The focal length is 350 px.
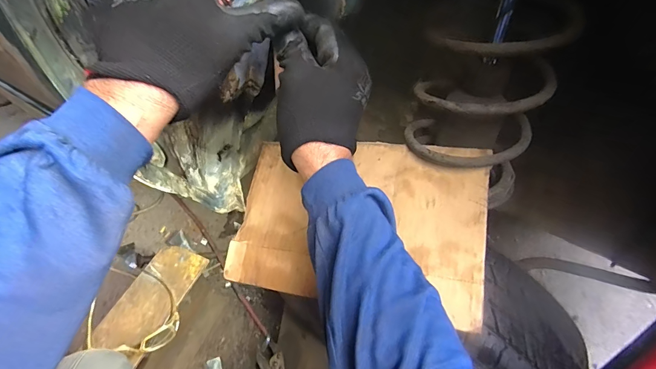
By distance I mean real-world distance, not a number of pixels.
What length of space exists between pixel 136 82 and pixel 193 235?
971 mm

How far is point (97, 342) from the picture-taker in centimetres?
66.0

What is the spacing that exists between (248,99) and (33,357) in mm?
325

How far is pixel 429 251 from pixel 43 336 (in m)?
0.34

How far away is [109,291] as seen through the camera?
0.98 metres

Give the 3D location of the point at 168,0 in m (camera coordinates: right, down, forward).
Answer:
(-0.113, -0.129, 0.239)

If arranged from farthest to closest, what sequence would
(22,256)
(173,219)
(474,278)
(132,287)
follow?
(173,219), (132,287), (474,278), (22,256)

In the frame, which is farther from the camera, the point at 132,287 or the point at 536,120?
the point at 132,287

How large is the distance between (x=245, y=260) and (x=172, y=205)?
88.7 centimetres

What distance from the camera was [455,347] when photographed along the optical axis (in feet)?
0.86

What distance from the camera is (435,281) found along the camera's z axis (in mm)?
369

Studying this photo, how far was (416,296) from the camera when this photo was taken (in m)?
0.27

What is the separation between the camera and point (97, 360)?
1.667 feet

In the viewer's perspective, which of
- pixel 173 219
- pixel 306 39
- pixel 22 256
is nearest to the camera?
pixel 22 256

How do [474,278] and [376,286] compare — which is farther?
[474,278]

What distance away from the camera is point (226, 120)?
0.46 meters

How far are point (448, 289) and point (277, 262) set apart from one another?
194 mm

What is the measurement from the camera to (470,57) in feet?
1.36

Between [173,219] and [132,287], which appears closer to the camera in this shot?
[132,287]

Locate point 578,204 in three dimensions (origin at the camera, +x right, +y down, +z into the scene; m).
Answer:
(0.382, 0.031, 0.551)

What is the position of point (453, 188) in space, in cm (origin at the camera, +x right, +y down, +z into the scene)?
(14.2, 0.5, 40.1)

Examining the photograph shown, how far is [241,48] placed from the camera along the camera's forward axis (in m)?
0.27

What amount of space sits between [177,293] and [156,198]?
595 mm
